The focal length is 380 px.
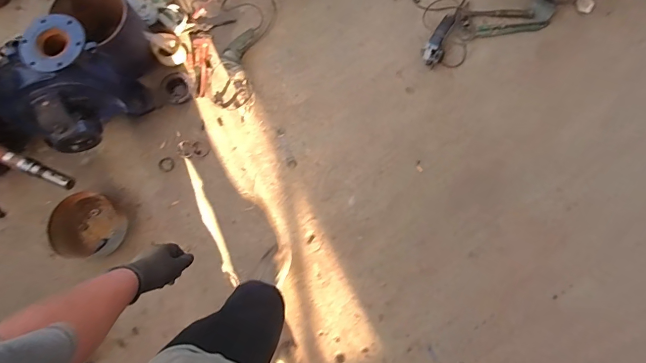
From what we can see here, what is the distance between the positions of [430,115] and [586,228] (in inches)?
29.54

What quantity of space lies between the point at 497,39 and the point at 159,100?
4.920ft

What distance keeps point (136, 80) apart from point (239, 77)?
1.447 ft

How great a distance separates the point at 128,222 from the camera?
1.483 meters

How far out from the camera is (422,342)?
1455 mm

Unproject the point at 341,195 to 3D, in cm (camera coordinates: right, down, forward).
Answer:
(7.4, 5.4, 153.4)

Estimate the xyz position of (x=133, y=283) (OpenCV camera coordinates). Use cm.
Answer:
(-31.5, 16.9, 63.3)

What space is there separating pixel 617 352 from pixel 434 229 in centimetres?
79.6

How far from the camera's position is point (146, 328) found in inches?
56.10

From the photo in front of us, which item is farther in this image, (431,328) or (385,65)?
(385,65)

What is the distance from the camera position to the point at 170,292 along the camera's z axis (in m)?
1.461

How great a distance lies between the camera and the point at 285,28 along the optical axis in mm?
1659

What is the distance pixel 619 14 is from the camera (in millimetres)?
1646

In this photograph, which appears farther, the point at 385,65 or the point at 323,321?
the point at 385,65

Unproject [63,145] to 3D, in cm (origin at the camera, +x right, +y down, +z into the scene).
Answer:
(-89.4, -12.6, 128.3)

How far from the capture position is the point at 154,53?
1574 mm

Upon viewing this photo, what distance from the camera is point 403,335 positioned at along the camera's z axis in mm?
1440

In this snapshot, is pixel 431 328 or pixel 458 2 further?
pixel 458 2

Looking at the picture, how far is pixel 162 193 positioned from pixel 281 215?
494 millimetres

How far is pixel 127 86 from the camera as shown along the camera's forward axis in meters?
1.559

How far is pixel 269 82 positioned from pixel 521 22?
3.733ft
